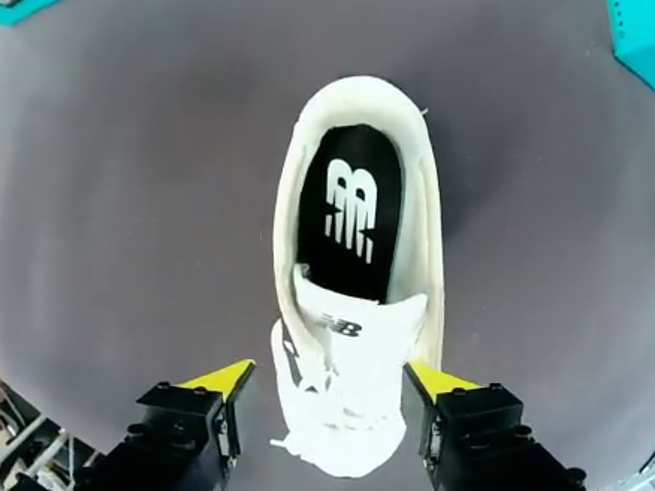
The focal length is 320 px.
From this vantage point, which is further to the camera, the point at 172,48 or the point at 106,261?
the point at 106,261

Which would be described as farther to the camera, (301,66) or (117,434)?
(117,434)

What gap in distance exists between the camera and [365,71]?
19.9cm

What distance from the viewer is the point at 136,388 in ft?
0.91

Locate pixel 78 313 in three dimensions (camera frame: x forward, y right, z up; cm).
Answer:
(26.3, -27.6, -7.4)

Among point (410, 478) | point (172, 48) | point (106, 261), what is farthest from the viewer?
point (410, 478)

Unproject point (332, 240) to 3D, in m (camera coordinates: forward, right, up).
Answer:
(0.188, 0.003, 0.003)

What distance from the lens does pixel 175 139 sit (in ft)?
0.71

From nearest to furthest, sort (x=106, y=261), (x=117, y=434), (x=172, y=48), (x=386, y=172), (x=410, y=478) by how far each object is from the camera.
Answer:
(x=386, y=172) < (x=172, y=48) < (x=106, y=261) < (x=410, y=478) < (x=117, y=434)

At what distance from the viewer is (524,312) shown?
9.09 inches

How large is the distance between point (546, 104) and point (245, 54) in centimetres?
24.0

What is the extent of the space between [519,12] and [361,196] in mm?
221

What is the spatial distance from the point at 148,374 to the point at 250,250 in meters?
0.19

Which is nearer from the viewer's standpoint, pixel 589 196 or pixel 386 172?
pixel 386 172

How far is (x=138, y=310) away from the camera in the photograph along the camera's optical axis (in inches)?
9.99

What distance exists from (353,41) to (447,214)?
0.14 metres

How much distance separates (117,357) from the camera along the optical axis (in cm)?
27.0

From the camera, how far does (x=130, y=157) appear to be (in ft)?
0.73

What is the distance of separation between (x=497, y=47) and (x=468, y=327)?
23.0 cm

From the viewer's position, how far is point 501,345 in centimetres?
23.9

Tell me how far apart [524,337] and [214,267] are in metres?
0.28

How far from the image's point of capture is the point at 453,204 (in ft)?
0.71

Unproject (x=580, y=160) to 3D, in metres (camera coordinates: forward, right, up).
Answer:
(0.199, 0.217, 0.073)
